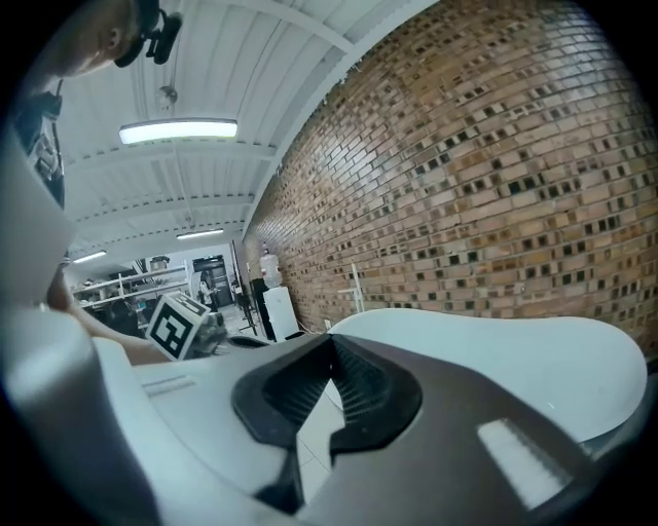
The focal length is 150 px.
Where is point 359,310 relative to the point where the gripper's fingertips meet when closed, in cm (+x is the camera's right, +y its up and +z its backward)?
(18.2, -27.0, -87.9)

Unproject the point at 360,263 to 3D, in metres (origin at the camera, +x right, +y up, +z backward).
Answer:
(0.203, -0.015, -1.123)

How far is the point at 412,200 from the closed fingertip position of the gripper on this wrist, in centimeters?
86.5

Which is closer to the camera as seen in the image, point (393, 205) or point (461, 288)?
point (461, 288)

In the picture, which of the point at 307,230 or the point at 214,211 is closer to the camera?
the point at 307,230

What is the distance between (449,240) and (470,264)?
0.494ft

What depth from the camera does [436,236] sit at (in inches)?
27.49

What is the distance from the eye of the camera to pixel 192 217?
9.744 feet

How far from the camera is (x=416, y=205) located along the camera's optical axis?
0.740 metres

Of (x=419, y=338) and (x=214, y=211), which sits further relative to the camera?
(x=214, y=211)

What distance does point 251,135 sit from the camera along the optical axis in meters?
1.616

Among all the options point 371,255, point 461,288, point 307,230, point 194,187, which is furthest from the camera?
point 194,187

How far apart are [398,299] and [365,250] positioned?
1.295ft

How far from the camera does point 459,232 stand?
2.001ft

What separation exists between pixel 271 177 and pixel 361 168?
1711 millimetres

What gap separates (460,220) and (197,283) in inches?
203.12

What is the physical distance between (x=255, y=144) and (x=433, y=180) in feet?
7.754

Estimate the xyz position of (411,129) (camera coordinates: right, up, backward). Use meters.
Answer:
(0.428, 0.712, -0.639)

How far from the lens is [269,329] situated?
2.230 meters

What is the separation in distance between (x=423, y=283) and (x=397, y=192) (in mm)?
529

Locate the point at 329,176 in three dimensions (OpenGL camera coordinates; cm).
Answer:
(-2.5, 70.0, -118.3)

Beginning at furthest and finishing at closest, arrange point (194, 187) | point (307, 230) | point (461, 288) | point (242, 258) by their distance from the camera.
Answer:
point (242, 258)
point (194, 187)
point (307, 230)
point (461, 288)

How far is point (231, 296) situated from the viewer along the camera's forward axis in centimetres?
399.6

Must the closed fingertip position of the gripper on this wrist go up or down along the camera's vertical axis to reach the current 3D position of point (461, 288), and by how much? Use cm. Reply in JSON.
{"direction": "down", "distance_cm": 8.0}

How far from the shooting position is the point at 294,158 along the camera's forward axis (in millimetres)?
1532

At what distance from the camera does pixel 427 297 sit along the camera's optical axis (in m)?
0.788

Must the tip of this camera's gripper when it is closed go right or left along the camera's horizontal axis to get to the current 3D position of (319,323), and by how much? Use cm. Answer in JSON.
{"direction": "left", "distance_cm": 15.1}
